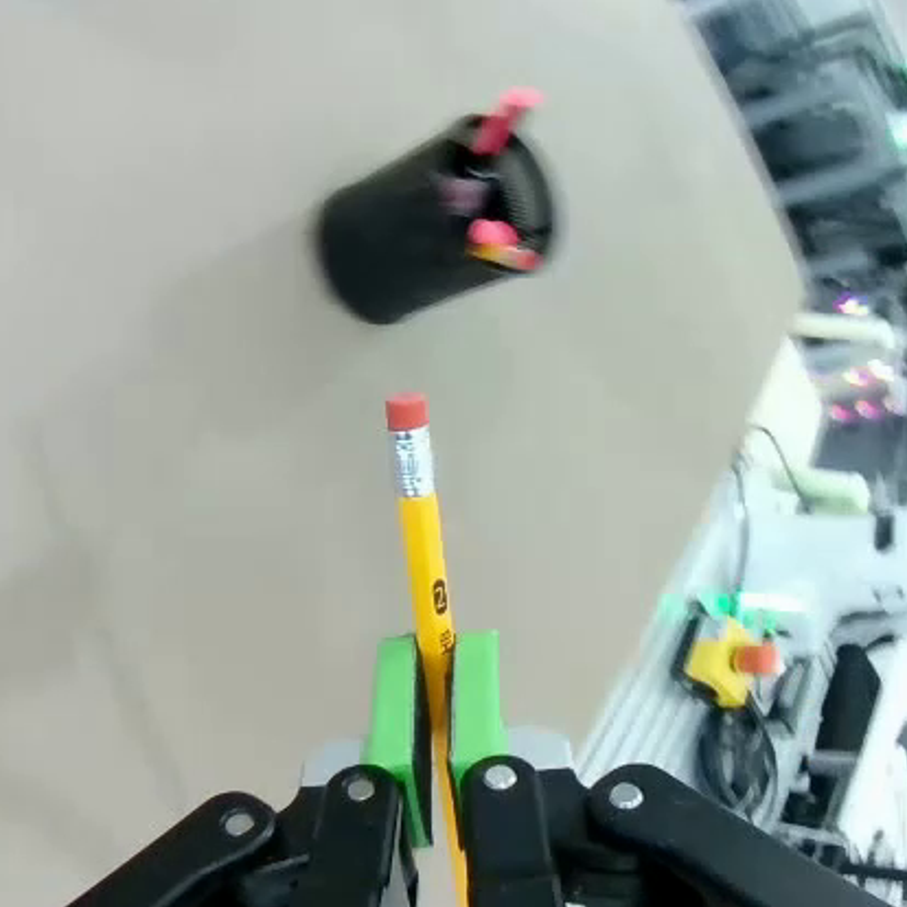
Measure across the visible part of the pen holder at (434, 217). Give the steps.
Physical size ≈ 12.6 cm
Edge pixels: (327, 280), (541, 173)
Size in pixels = √((541 - 327)² + (280 - 173)²) = 239 px
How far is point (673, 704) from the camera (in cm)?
83.2
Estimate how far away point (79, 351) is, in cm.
32.0
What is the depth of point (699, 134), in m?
0.706
